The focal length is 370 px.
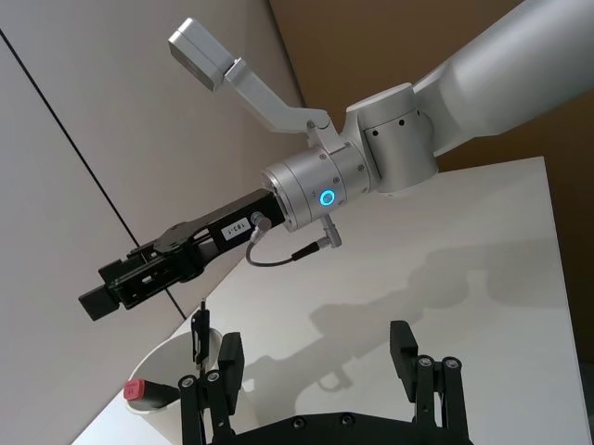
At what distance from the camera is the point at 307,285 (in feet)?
1.82

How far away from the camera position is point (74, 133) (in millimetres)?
474

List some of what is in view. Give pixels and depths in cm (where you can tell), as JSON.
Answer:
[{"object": "table", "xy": [484, 270], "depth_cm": 47.0}, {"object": "cup", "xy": [162, 362], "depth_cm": 33.3}, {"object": "dark pen", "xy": [198, 332]}]

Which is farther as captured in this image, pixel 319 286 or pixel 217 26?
pixel 217 26

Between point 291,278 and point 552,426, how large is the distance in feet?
1.22

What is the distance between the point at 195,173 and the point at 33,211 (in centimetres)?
26.0

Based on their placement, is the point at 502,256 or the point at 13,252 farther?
the point at 502,256

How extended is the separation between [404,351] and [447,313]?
293mm

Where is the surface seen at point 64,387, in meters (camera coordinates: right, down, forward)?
(-0.283, 0.206, 0.438)

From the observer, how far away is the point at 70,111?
470 millimetres

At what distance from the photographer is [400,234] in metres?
0.62

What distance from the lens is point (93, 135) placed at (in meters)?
0.49

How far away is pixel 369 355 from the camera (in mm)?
396

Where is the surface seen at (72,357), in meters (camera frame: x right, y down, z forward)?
(-0.280, 0.174, 0.449)

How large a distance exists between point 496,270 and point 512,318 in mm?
91

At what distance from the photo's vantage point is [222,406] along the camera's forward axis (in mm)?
140

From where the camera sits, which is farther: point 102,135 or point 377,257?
point 377,257

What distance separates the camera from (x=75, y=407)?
445 mm
